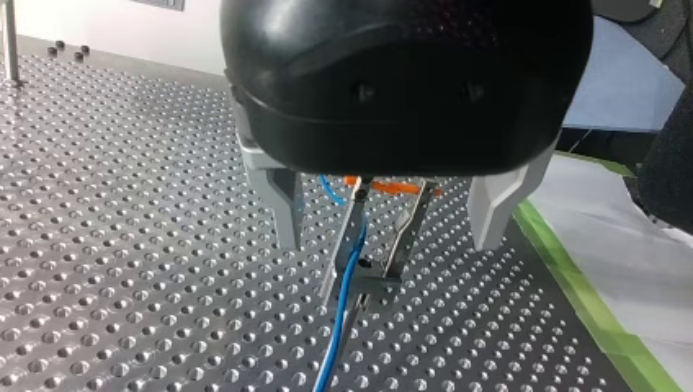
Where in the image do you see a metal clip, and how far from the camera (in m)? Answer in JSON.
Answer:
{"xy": [375, 278], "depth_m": 0.201}

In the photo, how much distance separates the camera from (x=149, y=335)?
0.299 meters

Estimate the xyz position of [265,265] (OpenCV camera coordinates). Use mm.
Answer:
(-66, 42, 381)

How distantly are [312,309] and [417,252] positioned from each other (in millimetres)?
137

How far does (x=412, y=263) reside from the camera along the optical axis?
17.28 inches

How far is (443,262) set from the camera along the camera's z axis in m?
0.451

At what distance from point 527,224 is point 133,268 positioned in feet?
1.356

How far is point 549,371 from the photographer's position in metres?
0.365

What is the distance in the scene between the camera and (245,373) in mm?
294

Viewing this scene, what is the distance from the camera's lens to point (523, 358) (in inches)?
14.56

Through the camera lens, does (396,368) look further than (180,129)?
No

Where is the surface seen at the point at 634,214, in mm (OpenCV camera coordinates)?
(395, 5, 697)

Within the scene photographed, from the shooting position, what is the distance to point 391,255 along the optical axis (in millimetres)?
202

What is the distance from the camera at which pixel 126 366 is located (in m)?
0.278

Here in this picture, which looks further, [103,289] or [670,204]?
[670,204]

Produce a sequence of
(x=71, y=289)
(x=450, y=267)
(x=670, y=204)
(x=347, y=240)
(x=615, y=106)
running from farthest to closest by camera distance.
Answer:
1. (x=615, y=106)
2. (x=670, y=204)
3. (x=450, y=267)
4. (x=71, y=289)
5. (x=347, y=240)

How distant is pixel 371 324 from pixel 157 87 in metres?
0.430

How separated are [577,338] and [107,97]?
53.3 centimetres
